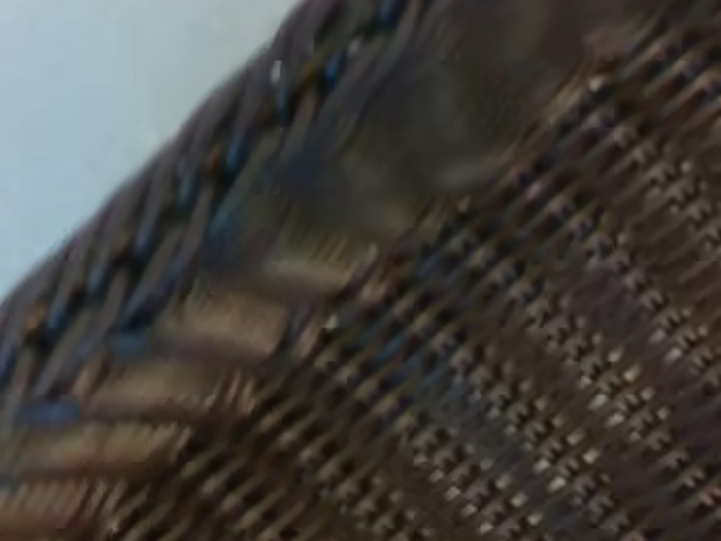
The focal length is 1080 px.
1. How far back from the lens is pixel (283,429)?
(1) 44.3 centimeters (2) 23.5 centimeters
(2) 23.5 centimeters
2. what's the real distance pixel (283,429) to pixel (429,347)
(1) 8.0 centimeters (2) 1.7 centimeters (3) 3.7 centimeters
(3) 3.7 centimeters
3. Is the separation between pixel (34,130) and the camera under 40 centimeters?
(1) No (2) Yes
(2) Yes
